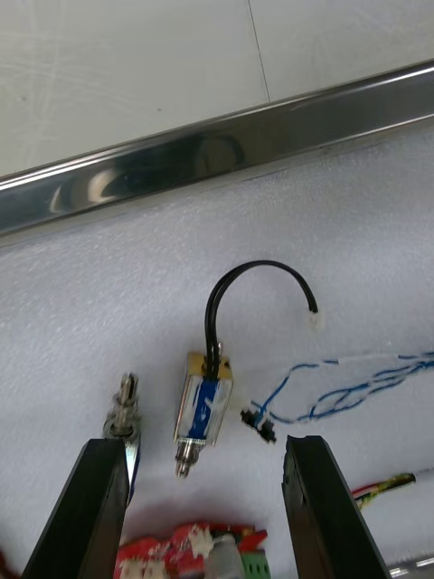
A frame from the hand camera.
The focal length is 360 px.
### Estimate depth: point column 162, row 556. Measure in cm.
Roughly 15 centimetres.

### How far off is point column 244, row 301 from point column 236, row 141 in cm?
Around 6 centimetres.

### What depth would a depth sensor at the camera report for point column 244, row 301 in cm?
12 centimetres or so.

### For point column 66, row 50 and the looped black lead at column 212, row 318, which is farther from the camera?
Probably the looped black lead at column 212, row 318.

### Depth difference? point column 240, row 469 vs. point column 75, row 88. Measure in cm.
6 centimetres more distance.

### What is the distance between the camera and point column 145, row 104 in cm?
It's 10 centimetres away.

